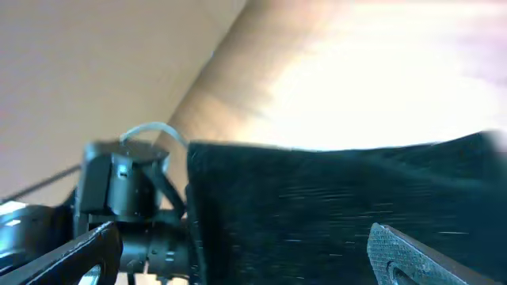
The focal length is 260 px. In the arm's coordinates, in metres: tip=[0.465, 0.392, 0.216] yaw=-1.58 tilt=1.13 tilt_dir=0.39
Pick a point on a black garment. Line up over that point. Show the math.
Black garment: at (333, 207)
Spot straight below the gripper: (400, 276)
Gap right in the picture ≈ -0.035 m
Gap up in the picture ≈ 0.061 m
Picture right, in the arm's axes = (cos(yaw), sin(yaw)) = (cos(-1.58), sin(-1.58)) = (-0.009, -1.000)
Picture up, in the arm's axes = (-sin(yaw), cos(yaw)) = (1.000, -0.009)
Move = gap right * picture right + gap up * picture up = -0.035 * (-0.009, -1.000) + 0.061 * (1.000, -0.009) = (0.061, 0.034) m
New position = tip + move = (0.465, 0.392) + (0.061, 0.034) = (0.526, 0.426) m
Length of the move = sqrt(0.061^2 + 0.034^2) = 0.070 m
Lined up before moving (within 0.02 m)? 0.070 >= 0.02, so no
